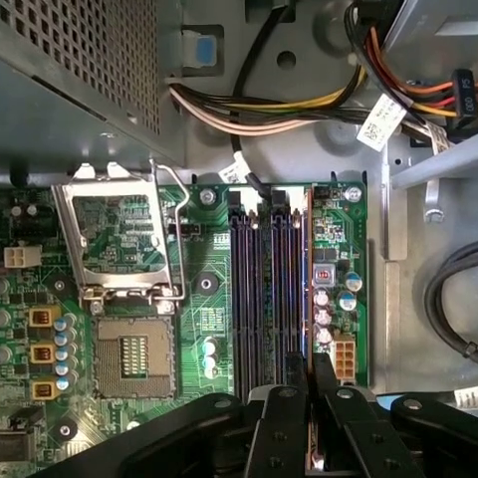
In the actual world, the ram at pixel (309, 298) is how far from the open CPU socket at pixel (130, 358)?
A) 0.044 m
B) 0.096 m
B
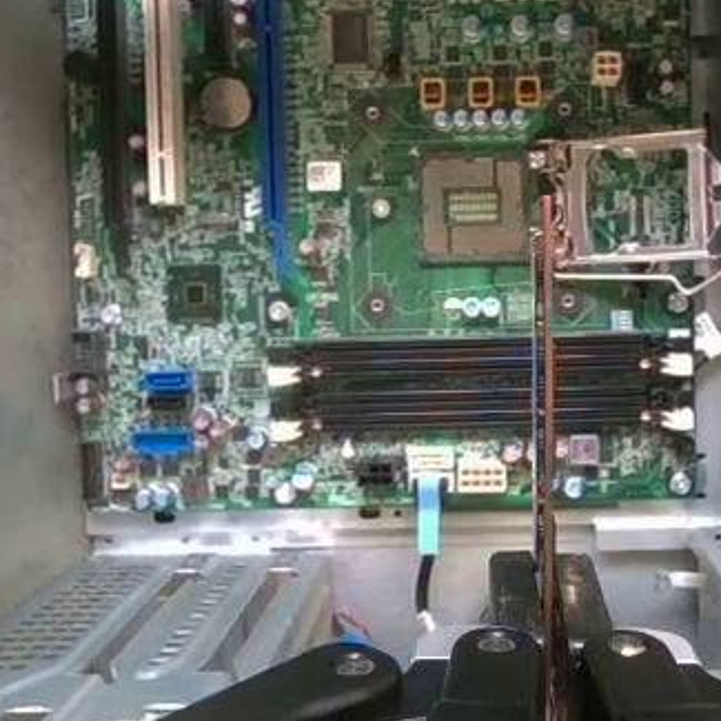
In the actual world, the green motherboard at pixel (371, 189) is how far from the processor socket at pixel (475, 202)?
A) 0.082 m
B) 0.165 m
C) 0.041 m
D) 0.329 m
C
